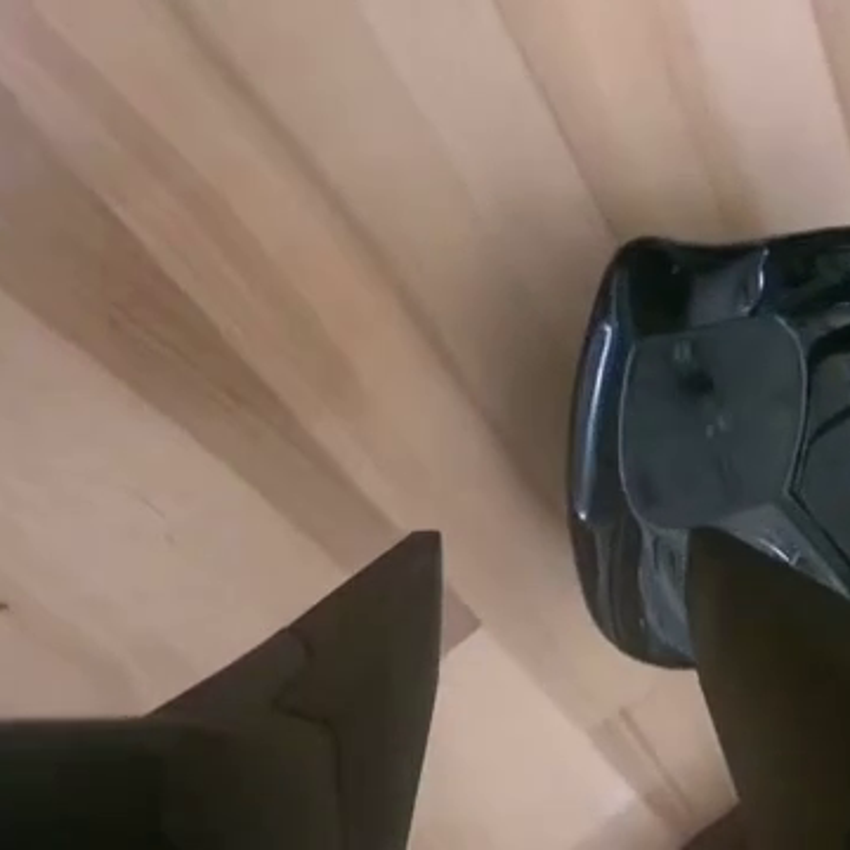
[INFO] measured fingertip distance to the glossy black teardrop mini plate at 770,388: 5.5 centimeters
